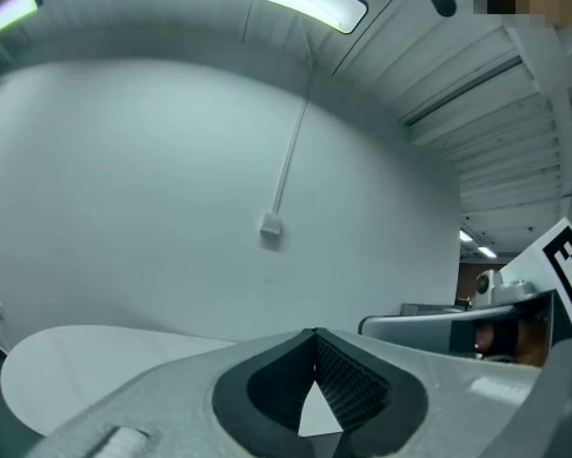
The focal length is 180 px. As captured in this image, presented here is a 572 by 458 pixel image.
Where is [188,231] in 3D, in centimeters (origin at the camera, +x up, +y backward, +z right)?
(-0.6, -77.2, -43.6)

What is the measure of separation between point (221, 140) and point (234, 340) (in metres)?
0.975

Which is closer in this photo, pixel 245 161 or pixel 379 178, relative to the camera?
pixel 245 161

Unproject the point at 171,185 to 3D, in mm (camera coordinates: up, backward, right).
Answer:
(205, -775, -535)

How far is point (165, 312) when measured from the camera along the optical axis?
699 millimetres

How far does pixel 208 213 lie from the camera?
31.57 inches

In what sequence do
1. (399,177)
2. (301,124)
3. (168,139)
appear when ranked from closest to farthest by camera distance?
(168,139), (301,124), (399,177)

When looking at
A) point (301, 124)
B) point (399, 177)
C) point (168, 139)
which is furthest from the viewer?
point (399, 177)

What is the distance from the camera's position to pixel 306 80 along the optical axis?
1.025m

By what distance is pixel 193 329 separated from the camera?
719mm

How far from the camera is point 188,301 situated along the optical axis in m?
0.733

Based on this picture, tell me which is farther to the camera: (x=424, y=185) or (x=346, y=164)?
(x=424, y=185)

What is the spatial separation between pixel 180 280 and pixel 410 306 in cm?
140.0

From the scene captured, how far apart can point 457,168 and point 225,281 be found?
239.0cm

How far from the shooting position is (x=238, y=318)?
774 mm

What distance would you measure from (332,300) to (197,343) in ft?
2.288

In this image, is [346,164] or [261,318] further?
[346,164]

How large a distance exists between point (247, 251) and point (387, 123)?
142.5cm

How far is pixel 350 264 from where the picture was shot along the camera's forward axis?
0.949 m

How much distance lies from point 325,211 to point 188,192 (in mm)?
682

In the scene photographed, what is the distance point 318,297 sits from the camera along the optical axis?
2.887 feet

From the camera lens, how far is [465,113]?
768 millimetres

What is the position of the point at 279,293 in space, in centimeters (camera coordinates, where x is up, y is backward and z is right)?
(-31.4, -83.5, -3.8)
